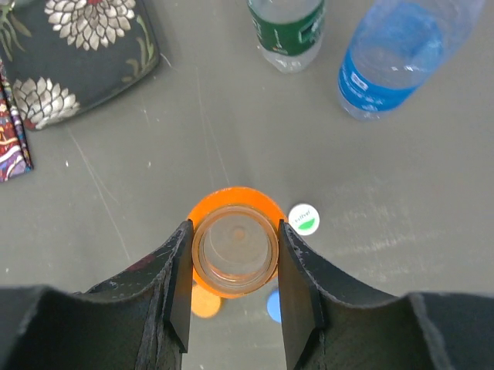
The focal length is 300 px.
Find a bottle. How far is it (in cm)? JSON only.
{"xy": [289, 26], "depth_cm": 23.5}
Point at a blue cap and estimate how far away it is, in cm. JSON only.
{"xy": [272, 300], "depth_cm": 31.9}
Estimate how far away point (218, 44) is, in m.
0.354
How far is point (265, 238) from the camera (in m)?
0.145
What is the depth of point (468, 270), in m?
0.296
